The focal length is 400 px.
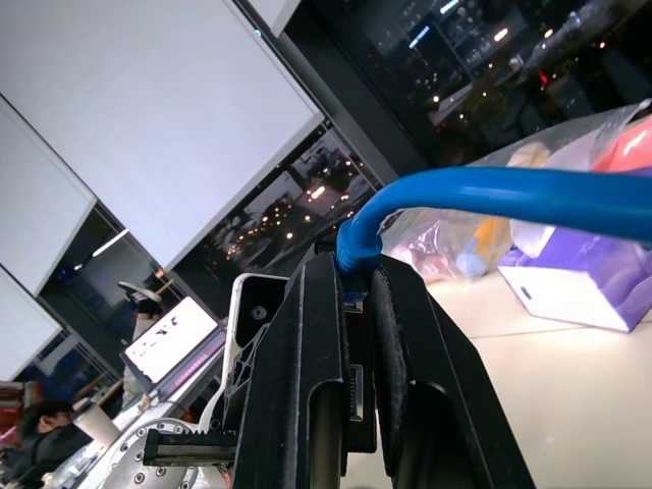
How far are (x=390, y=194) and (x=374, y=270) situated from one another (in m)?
0.022

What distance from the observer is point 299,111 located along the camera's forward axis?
3.618ft

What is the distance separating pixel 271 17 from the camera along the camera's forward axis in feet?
3.061

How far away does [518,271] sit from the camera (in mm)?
337

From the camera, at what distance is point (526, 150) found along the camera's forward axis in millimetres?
567

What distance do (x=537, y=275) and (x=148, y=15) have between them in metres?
1.212

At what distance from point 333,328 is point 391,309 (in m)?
0.011

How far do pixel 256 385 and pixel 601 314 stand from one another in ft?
1.024

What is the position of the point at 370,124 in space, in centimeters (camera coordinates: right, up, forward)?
(13.5, 32.9, 111.3)

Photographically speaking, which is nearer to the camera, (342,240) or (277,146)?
(342,240)

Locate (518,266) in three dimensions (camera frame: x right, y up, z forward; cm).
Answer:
(16.3, -1.9, 33.3)

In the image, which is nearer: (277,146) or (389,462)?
(389,462)

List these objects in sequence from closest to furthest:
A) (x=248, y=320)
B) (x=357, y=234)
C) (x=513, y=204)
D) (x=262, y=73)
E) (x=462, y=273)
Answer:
(x=513, y=204)
(x=357, y=234)
(x=248, y=320)
(x=462, y=273)
(x=262, y=73)

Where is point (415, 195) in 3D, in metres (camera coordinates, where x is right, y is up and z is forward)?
(0.015, 0.008, 0.065)

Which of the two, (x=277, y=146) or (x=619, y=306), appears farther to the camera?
(x=277, y=146)

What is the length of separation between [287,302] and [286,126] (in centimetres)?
111.8

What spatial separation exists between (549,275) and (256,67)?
3.228 ft

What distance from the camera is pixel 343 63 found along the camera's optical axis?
44.19 inches

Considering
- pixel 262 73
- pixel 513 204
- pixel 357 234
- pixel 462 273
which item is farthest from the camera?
pixel 262 73

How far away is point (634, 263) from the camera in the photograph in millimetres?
281

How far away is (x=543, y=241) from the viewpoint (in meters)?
0.321

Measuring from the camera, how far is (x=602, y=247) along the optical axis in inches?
10.90

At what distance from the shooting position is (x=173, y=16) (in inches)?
42.51
